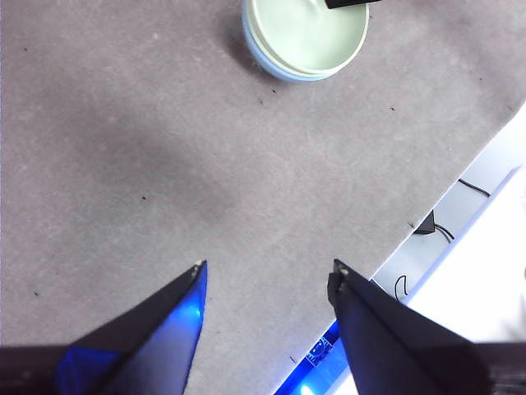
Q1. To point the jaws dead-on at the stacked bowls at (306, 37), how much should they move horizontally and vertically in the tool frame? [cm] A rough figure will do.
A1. You'd move 4 cm right and 10 cm up.

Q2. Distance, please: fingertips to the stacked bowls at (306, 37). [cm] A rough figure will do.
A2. Looks like 39 cm.

